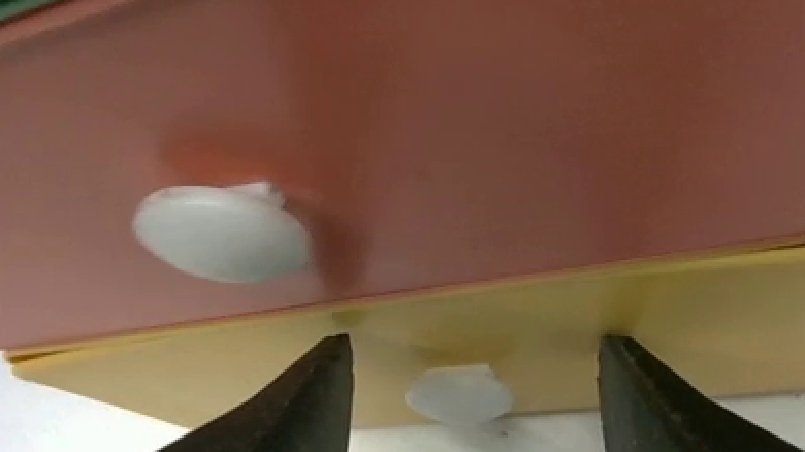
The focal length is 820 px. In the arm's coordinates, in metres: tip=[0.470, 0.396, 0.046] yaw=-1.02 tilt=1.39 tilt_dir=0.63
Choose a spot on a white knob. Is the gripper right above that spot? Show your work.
White knob: at (217, 234)
Going straight down, the gripper lands at: (471, 362)
Gap right in the image ≈ -0.006 m
Gap up in the image ≈ -0.006 m, ignoring height (the point only appears above the landing spot because of the viewpoint)
Image right, in the arm's axes = (cos(yaw), sin(yaw)) = (cos(-1.02), sin(-1.02)) = (0.523, -0.852)
Image up, in the arm's axes = (-sin(yaw), cos(yaw)) = (0.852, 0.523)
Move = gap right × image right + gap up × image up = -0.006 × (0.523, -0.852) + (-0.006) × (0.852, 0.523) = (-0.008, 0.002) m
New position = tip + move = (0.470, 0.396) + (-0.008, 0.002) = (0.462, 0.398) m
Length of the move = √((-0.008)² + 0.002²) = 0.008 m
Lined up (within 0.02 m)? 0.008 < 0.02, so yes
